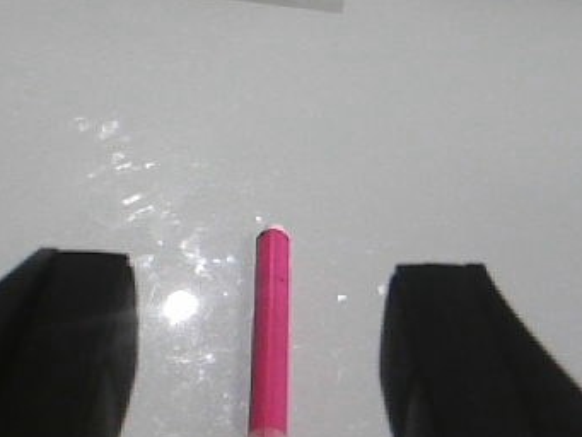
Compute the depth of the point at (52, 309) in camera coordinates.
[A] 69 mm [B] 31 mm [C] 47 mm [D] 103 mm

[D]

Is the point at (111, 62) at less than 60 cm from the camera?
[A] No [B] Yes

[B]

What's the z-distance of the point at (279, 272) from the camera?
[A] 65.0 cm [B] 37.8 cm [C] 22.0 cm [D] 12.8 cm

[B]

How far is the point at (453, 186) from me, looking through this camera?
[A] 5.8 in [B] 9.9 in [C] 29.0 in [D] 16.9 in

[D]

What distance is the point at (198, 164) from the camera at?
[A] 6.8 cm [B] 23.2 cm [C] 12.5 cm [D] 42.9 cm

[D]

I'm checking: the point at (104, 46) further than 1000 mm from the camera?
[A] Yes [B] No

[B]

